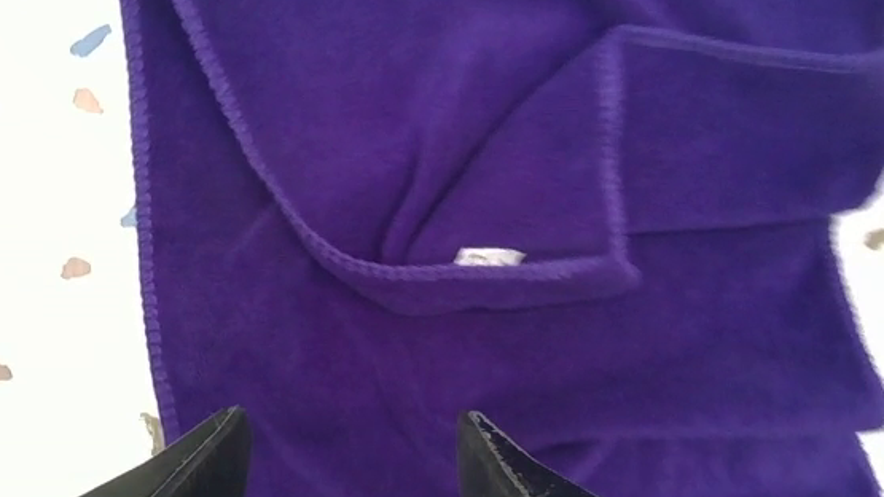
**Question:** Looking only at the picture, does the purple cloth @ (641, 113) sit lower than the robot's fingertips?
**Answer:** no

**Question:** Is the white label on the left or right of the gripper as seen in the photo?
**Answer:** right

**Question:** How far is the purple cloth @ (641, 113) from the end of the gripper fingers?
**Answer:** ~0.172 metres

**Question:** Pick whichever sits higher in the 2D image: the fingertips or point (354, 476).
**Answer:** the fingertips

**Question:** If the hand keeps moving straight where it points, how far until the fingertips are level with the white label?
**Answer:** ~0.084 metres

